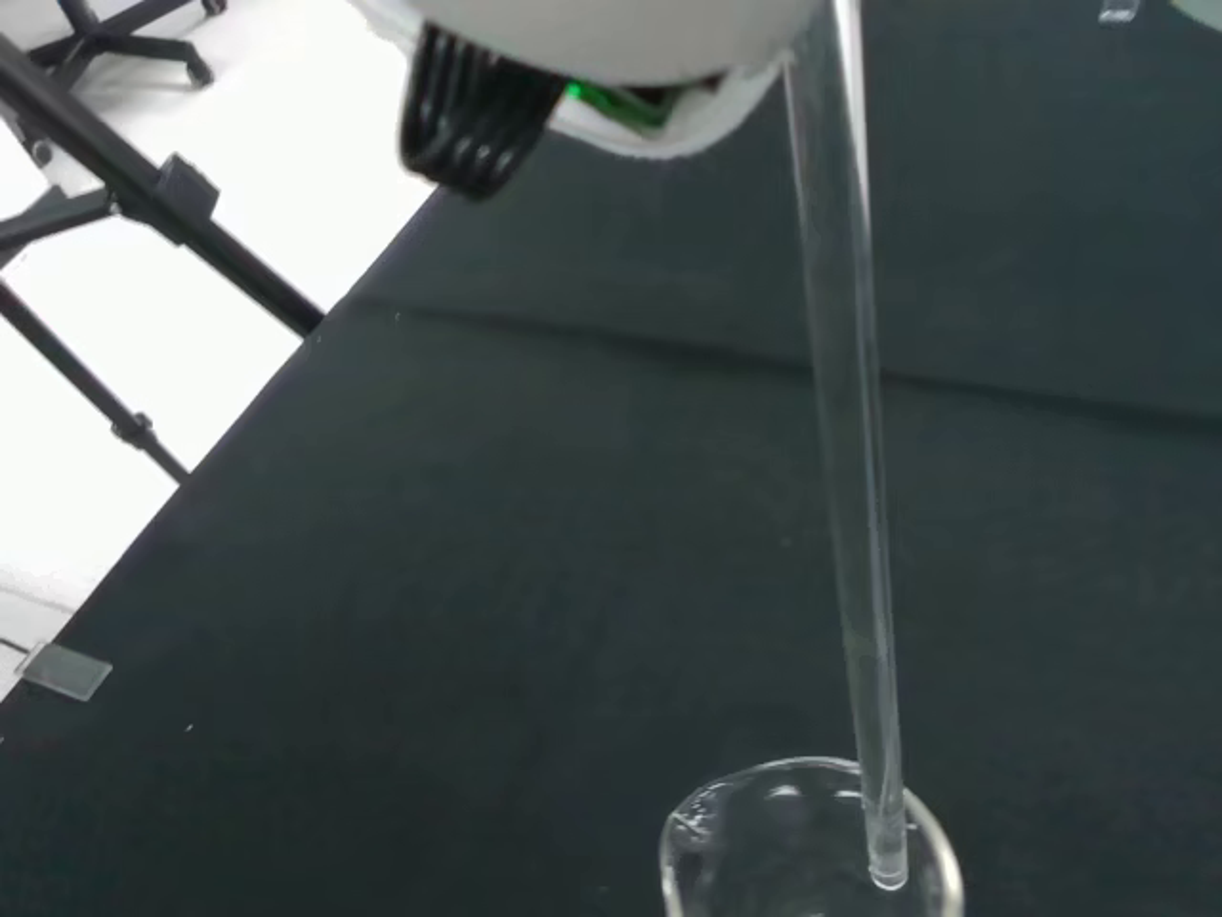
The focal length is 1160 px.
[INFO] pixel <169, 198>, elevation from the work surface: 71 millimeters
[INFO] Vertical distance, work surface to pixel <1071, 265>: 0 millimeters
